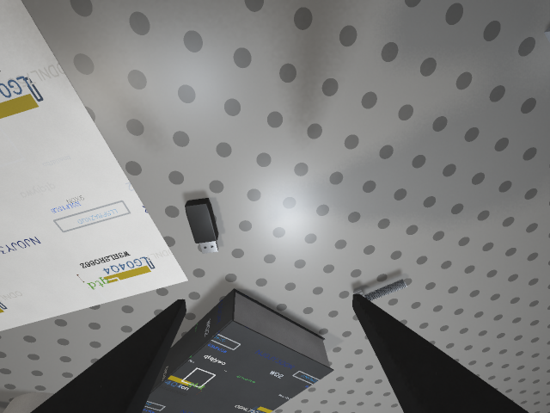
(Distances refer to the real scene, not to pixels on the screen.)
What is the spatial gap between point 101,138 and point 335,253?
7.42 inches

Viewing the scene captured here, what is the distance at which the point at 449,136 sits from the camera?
0.582ft

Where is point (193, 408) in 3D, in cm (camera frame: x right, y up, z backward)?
(-8.0, -20.0, -25.3)

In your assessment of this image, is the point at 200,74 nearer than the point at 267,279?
Yes

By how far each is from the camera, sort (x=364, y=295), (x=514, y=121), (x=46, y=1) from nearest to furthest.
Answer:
(x=46, y=1) < (x=514, y=121) < (x=364, y=295)

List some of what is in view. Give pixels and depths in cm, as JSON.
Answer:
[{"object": "book", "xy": [238, 361], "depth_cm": 22.3}, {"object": "bolt", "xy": [383, 290], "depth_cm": 23.0}, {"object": "plug", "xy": [203, 224], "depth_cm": 18.1}]

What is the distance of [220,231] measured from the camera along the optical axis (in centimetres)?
19.7

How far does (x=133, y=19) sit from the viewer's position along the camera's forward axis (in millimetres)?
132

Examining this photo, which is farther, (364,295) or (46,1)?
(364,295)

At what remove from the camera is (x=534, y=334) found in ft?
1.003

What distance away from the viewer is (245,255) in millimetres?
211

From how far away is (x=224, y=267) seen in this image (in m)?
0.214

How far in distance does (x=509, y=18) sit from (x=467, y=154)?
8.0cm

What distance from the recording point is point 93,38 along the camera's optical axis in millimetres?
134

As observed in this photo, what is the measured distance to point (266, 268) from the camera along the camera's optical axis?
0.718 feet

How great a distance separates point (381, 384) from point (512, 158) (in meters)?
0.301

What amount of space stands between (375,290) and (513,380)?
31.8 centimetres

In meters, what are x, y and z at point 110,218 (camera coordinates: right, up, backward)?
(-0.118, -0.009, -0.183)
